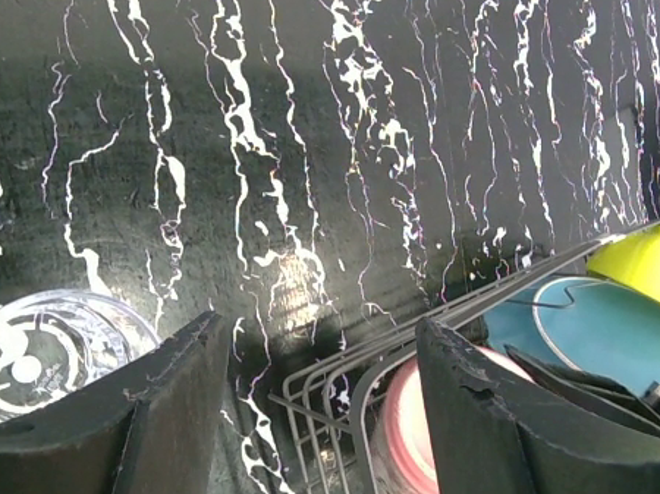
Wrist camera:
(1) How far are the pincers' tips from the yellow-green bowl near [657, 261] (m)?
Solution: Estimated at 0.402m.
